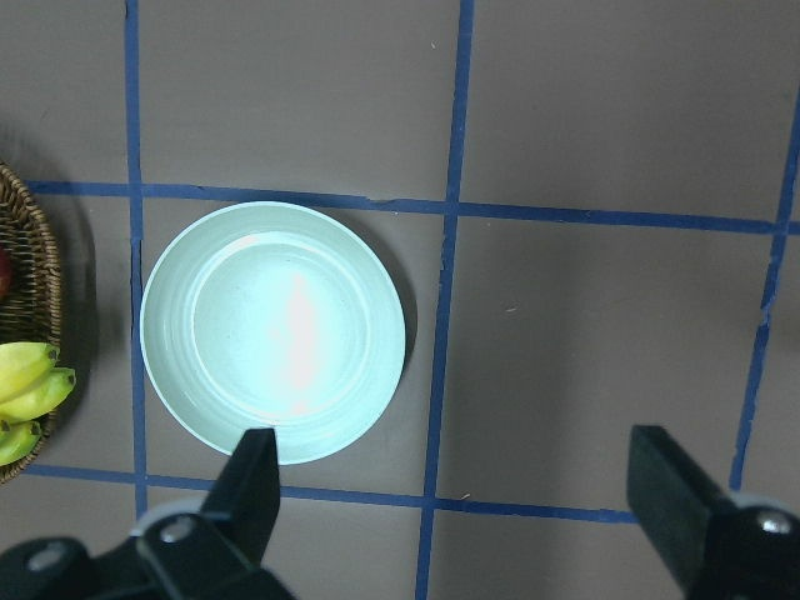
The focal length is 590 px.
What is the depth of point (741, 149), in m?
0.412
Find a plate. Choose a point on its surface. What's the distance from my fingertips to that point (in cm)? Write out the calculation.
Where the fingertips would meet: at (451, 439), depth ≈ 15.9 cm
Plate: at (273, 328), depth ≈ 44.6 cm
Ahead = object depth − fingertip depth = 44.6 − 15.9 = 28.7 cm
Right of the fingertips ≈ -11.6 cm
Down from the fingertips ≈ -1.6 cm
Straight-line distance = √(ahead² + right² + down²) = √(28.7² + (-11.6)² + (-1.6)²) = 31.0 cm
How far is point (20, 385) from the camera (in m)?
0.377
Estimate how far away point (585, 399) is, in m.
0.451
